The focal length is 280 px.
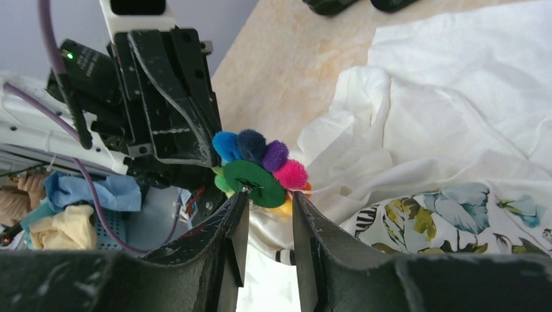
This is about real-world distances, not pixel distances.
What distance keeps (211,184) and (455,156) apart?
40.1 centimetres

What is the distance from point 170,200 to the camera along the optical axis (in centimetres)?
65.1

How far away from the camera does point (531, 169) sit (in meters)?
0.178

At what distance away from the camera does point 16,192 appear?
710 millimetres

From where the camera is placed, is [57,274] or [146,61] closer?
[57,274]

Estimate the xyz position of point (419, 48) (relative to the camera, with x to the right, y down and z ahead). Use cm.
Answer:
(16.0, -12.2, 31.2)

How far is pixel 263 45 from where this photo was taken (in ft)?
1.909

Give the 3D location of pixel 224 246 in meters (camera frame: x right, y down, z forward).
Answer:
(-0.016, 0.027, 0.085)

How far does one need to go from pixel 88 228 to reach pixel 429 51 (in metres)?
0.759

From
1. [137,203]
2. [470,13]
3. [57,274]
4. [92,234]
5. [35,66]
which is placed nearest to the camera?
[57,274]

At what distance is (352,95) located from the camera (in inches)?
13.64

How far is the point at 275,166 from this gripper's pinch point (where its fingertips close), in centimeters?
1.6

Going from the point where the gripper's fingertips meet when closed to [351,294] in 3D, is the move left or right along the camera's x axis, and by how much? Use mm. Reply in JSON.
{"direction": "right", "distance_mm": 17}

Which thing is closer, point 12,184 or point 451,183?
point 451,183

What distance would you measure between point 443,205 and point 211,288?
0.155 m

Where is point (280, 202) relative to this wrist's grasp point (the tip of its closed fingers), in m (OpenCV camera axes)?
(0.007, 0.004, 0.005)

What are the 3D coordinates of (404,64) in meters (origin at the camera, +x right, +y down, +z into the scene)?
(0.146, -0.107, 0.318)

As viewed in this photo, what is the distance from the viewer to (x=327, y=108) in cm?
39.1

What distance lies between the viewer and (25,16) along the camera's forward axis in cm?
55.1

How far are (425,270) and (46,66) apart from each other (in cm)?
80.2

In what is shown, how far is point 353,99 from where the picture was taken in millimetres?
342

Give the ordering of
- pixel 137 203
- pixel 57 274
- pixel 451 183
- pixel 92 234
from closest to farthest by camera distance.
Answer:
pixel 57 274 < pixel 451 183 < pixel 92 234 < pixel 137 203

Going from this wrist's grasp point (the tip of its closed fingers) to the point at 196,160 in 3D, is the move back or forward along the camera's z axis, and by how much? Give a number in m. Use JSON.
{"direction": "forward", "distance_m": 0.046}

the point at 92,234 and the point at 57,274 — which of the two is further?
the point at 92,234

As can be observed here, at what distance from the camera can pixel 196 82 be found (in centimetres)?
21.1

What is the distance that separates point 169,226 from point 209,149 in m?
0.500

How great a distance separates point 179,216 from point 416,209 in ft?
1.694
